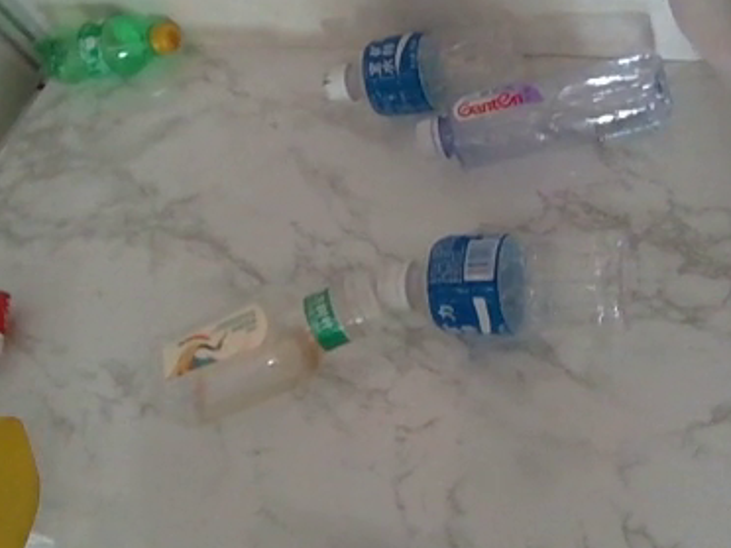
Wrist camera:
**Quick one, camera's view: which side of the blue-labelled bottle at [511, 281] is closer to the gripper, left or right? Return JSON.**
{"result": "left"}

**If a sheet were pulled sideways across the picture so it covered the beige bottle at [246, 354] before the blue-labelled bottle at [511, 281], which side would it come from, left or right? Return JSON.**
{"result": "left"}

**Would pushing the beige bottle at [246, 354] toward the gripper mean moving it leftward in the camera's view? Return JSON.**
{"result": "no"}

